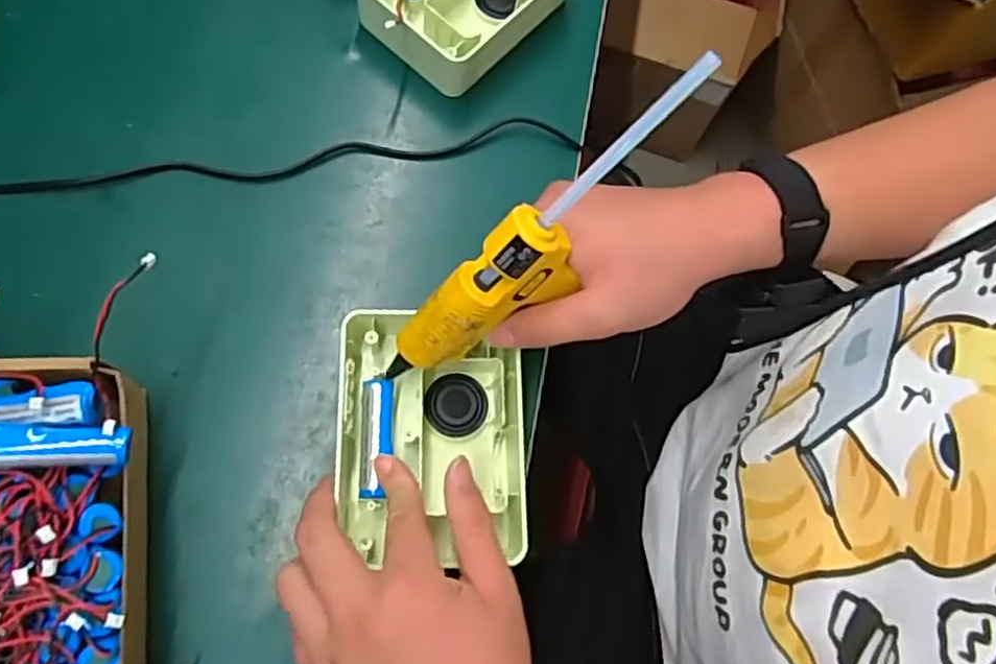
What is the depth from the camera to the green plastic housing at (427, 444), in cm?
42.6
